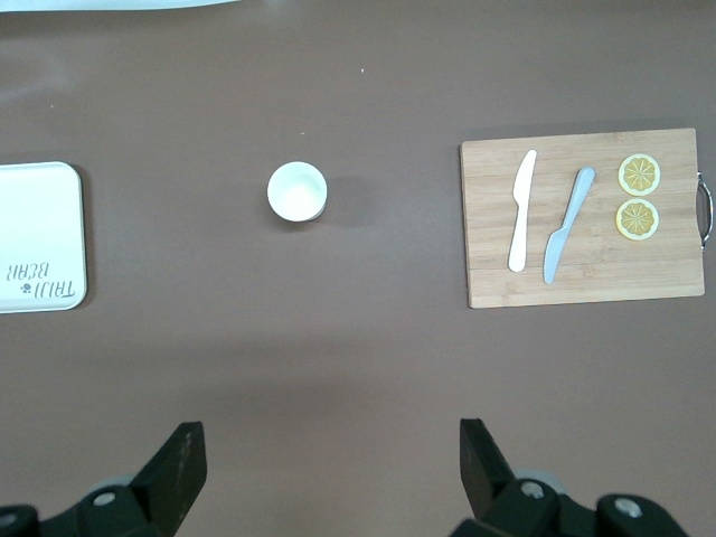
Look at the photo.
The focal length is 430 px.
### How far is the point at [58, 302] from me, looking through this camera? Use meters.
0.641 meters

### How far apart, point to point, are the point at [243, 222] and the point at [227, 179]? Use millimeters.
67 millimeters

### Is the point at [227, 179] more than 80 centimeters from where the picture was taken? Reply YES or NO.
NO

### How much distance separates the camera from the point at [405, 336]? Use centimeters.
63.1 centimeters

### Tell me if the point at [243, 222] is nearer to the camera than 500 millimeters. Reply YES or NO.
NO

